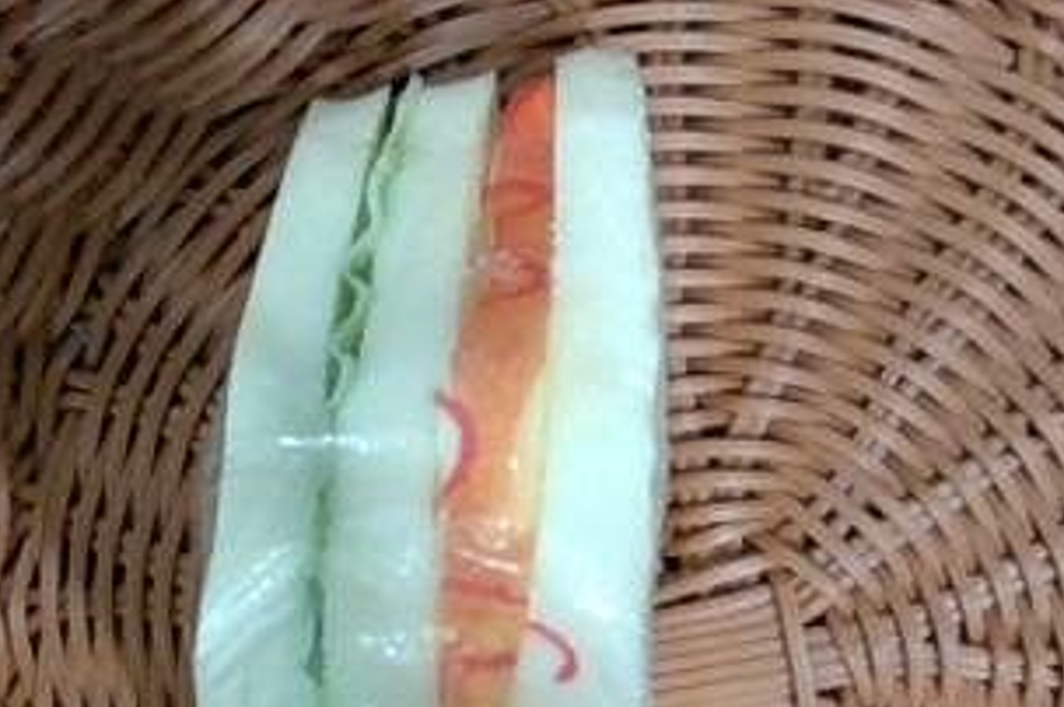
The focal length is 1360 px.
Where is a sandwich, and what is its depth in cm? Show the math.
Pixel: (432, 596)
Opposite edges: (200, 620), (650, 654)
Span in pixels = √((650 − 200)² + (654 − 620)²) = 451 px
Actual span ≈ 4.6 cm
Depth = focal length × actual span ÷ span in pixels = 1360 × 4.6 ÷ 451 = 13.9 cm
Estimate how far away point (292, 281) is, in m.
0.16
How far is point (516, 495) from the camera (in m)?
0.14
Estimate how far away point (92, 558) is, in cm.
21.4
